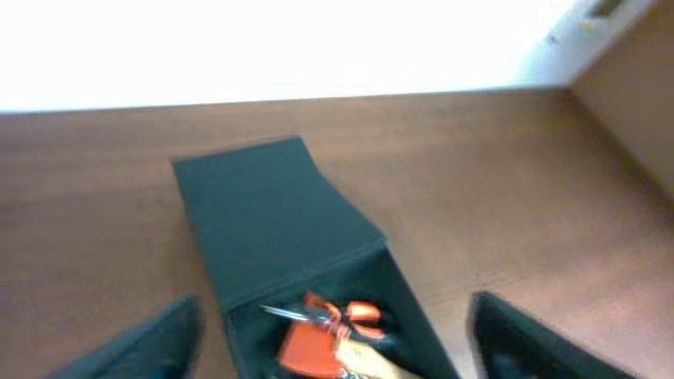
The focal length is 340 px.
Q1. Say whether the arm needs to shift left or right to align with the container at (268, 211).
A1. Left

Q2. How far across, left or right, is the hand tools at (320, 332) from the jaws? (in mm)
A2. Left: 19 mm

Q3. How far forward is the container at (268, 211), measured from the fingertips along where the gripper points? (in mm)
A3. 328 mm

Q4. How far in front of the end effector tip, along its axis, is the hand tools at (320, 332)? (in mm)
A4. 206 mm

